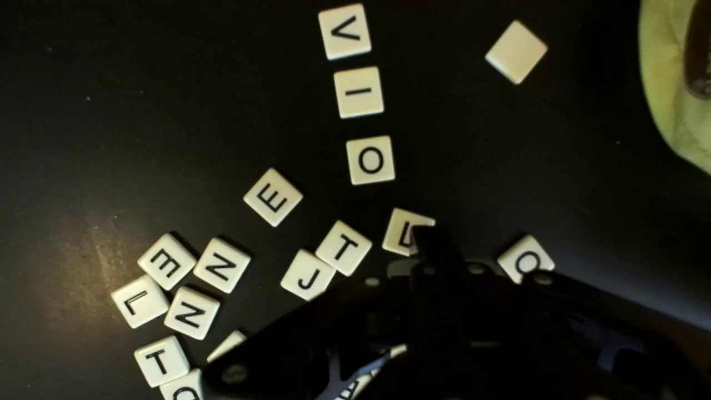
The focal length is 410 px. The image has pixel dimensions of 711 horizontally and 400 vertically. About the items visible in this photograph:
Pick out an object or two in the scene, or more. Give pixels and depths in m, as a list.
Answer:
- yellow bowl (660, 72): 0.163 m
- dark table (250, 89): 0.169 m

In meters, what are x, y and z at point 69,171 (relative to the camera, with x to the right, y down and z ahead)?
(-0.121, -0.013, 0.171)

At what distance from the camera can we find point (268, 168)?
174 millimetres

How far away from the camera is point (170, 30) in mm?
165

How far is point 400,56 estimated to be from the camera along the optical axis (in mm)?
169

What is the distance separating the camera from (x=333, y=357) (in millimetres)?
103

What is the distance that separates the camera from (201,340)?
0.183 meters

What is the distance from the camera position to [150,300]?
0.584ft

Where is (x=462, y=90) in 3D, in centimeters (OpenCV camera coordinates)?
(4.4, -4.7, 17.2)

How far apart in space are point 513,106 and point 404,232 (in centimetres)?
7.1

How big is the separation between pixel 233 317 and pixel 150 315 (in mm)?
36

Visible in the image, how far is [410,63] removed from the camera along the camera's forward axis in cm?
16.9

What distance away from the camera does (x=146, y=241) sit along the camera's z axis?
17.6 centimetres

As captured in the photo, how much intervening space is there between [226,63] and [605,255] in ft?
0.606

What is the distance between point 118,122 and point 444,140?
0.136 m
